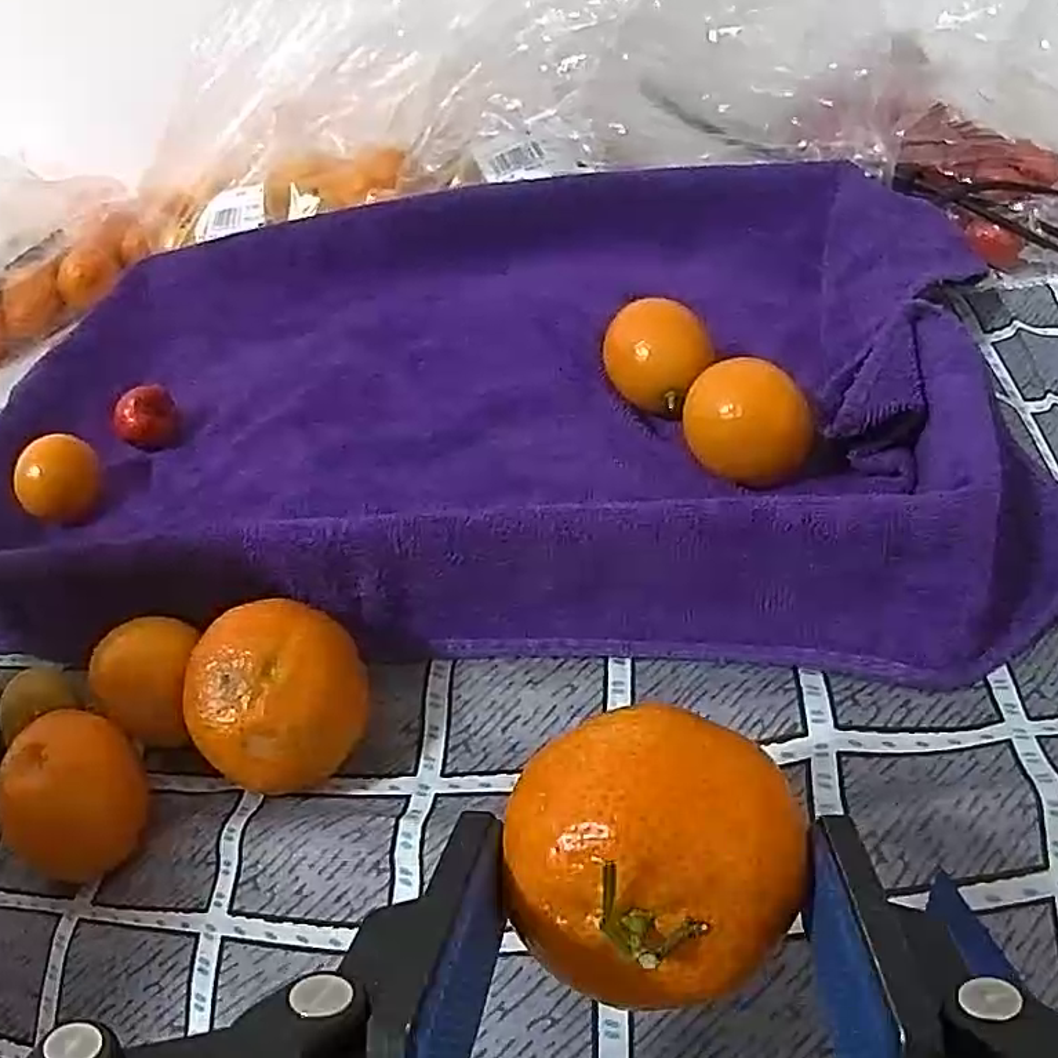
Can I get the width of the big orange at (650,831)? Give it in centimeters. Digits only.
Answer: 3.8
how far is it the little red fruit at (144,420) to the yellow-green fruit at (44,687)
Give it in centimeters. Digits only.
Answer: 12.1
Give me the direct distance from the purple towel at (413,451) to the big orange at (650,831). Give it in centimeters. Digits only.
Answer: 18.0
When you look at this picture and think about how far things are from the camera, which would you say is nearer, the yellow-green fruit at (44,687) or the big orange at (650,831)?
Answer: big orange
